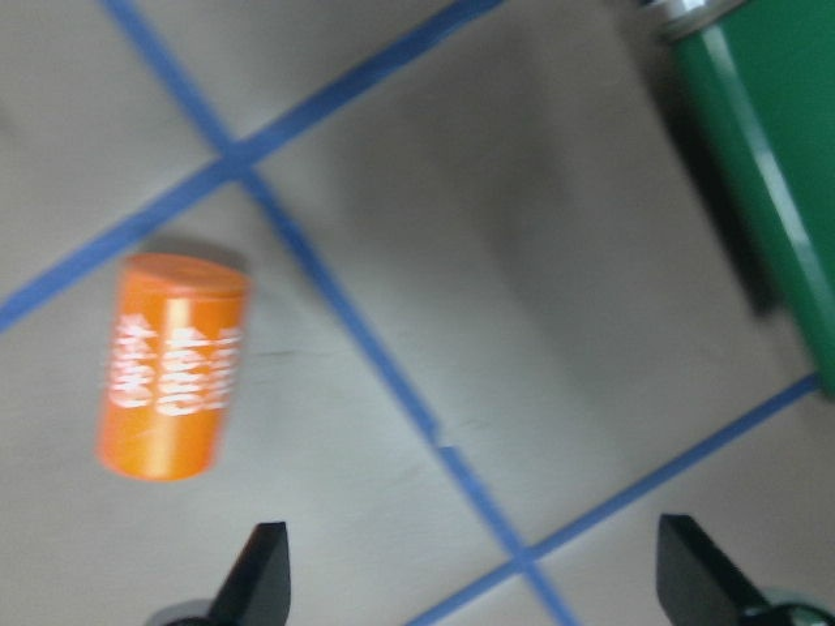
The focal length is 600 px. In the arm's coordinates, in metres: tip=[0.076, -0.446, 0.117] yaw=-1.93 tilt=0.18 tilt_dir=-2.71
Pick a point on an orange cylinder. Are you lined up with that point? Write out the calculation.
Orange cylinder: at (178, 331)
Where the gripper would land: (414, 375)
Error right in the picture ≈ -0.093 m
Error up in the picture ≈ 0.037 m
Picture right, in the arm's axes = (cos(yaw), sin(yaw)) = (cos(-1.93), sin(-1.93)) = (-0.352, -0.936)
Picture up, in the arm's axes = (-sin(yaw), cos(yaw)) = (0.936, -0.352)
Move = error right * picture right + error up * picture up = -0.093 * (-0.352, -0.936) + 0.037 * (0.936, -0.352) = (0.067, 0.074) m
New position = tip + move = (0.076, -0.446) + (0.067, 0.074) = (0.143, -0.372) m
Length of the move = sqrt(0.067^2 + 0.074^2) = 0.100 m
Lined up (within 0.02 m)? 0.100 >= 0.02, so no
